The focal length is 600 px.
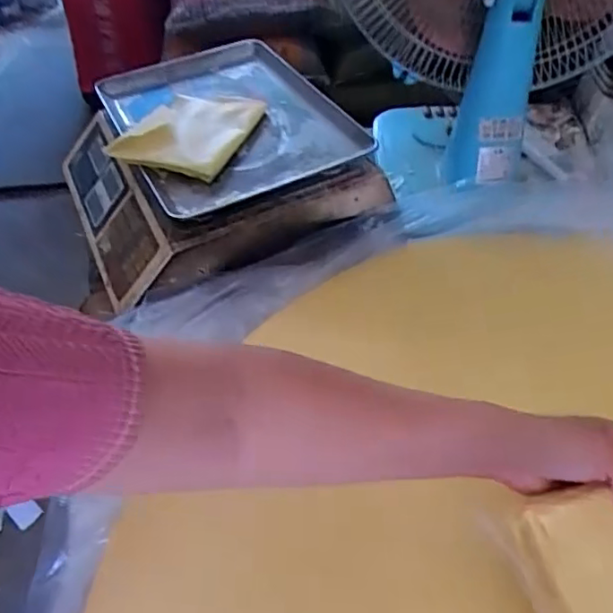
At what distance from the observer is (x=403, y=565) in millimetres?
422

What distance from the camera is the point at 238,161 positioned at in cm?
66.4

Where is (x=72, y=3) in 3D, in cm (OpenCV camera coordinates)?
(-74.5, -96.4, 189.1)

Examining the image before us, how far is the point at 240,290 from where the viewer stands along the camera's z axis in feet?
1.996

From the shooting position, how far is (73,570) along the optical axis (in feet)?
1.432

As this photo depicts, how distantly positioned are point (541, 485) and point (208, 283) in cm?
36.3

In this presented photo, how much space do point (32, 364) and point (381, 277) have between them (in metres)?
0.415

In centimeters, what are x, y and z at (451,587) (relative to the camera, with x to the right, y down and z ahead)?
(9.9, 19.3, 40.8)

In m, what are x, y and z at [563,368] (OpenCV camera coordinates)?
(0.241, 0.058, 0.559)

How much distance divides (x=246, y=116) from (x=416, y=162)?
0.755ft

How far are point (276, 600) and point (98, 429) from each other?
0.248 meters

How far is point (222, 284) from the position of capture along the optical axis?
612 mm

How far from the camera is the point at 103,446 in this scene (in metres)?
0.266

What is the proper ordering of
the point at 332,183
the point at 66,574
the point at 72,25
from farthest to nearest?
the point at 72,25 → the point at 332,183 → the point at 66,574

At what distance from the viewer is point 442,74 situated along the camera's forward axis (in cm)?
73.1

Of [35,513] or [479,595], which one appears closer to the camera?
[479,595]

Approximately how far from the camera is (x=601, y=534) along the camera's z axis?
15.45 inches

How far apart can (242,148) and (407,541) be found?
44.8cm

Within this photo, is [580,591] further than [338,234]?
No

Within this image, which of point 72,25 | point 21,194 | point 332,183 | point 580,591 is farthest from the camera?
point 72,25

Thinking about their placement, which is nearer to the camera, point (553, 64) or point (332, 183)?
point (332, 183)

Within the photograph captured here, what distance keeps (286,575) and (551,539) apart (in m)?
0.188

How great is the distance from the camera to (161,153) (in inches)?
25.15
